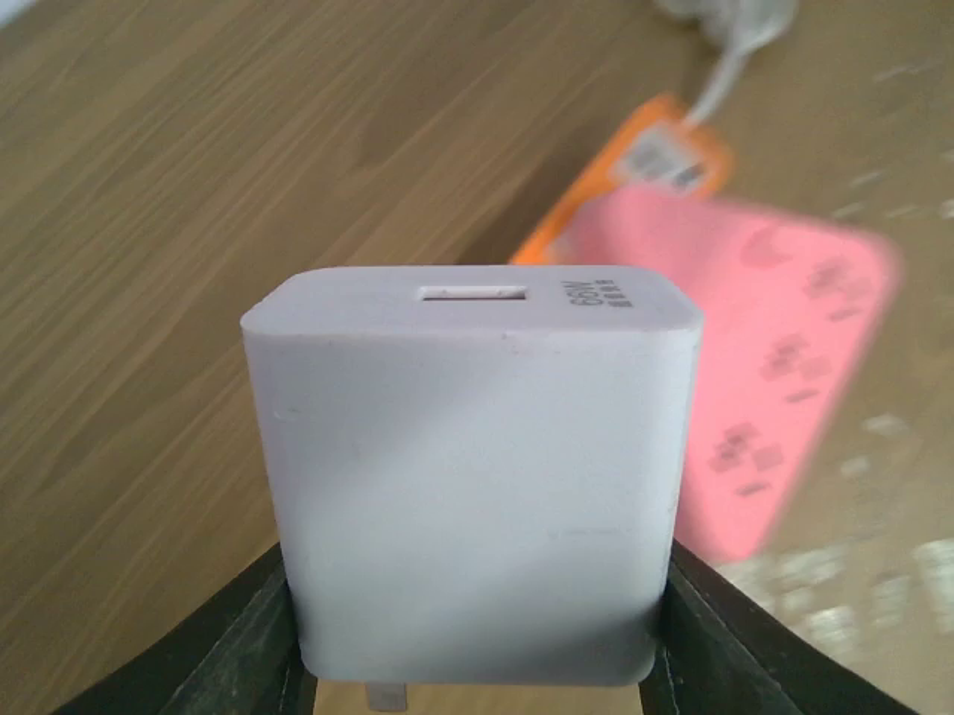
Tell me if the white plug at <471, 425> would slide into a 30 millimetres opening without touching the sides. No
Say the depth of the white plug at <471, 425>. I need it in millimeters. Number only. 65
